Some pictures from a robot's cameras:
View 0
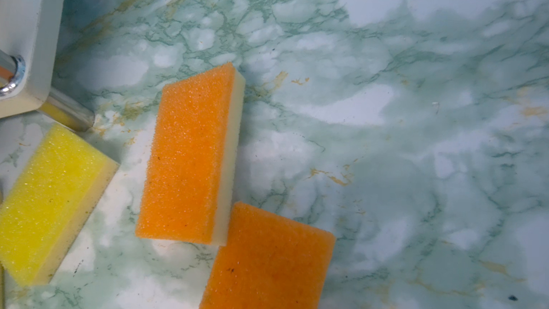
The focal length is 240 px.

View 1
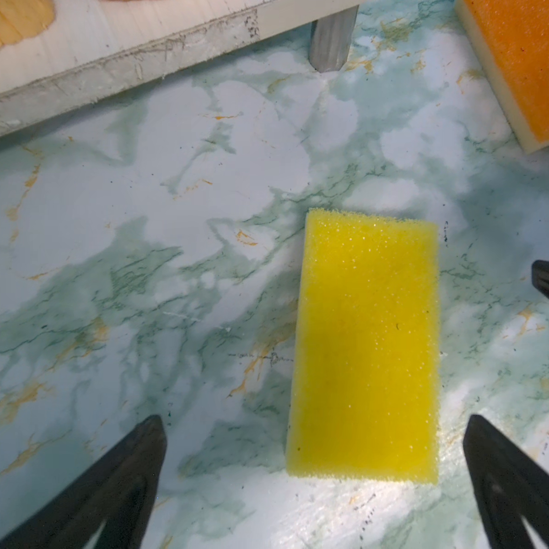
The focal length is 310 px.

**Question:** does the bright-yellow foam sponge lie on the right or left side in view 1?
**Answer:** right

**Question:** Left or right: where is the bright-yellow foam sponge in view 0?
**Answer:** left

